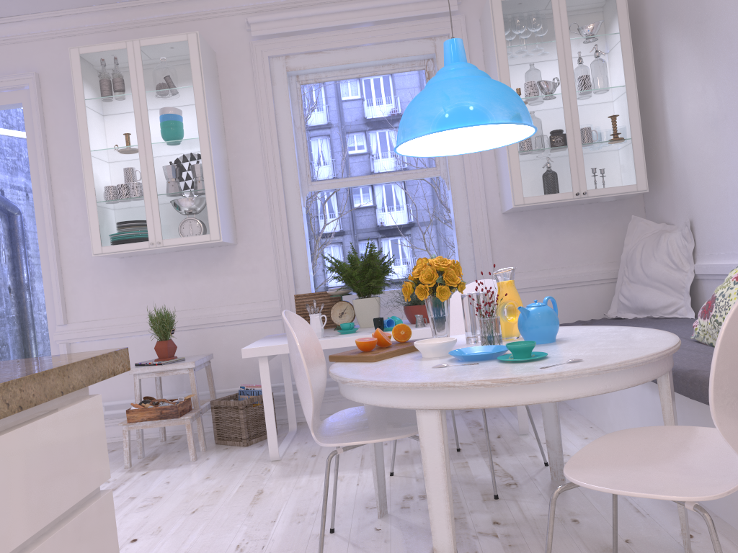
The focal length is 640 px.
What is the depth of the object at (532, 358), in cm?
188.3
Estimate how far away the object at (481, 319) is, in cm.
240.5
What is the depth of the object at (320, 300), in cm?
402.4
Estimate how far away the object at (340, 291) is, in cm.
392.3
